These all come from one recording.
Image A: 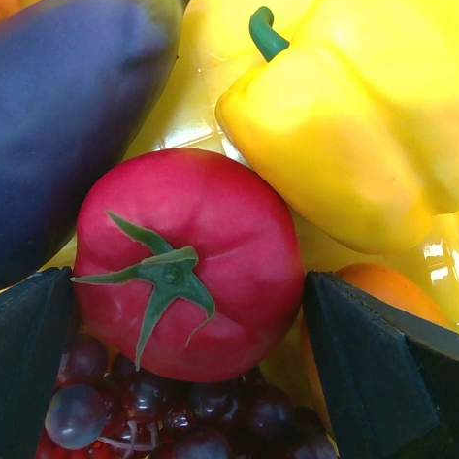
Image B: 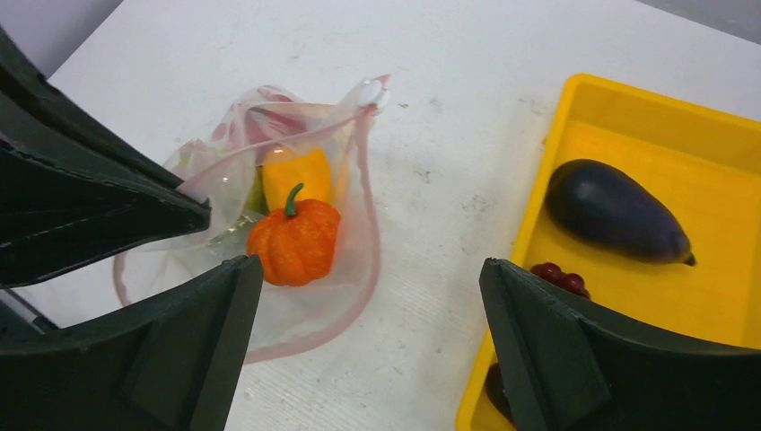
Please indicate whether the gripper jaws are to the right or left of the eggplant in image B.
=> left
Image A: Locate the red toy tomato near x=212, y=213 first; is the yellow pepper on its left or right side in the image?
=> right
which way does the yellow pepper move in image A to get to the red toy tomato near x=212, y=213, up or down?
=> down
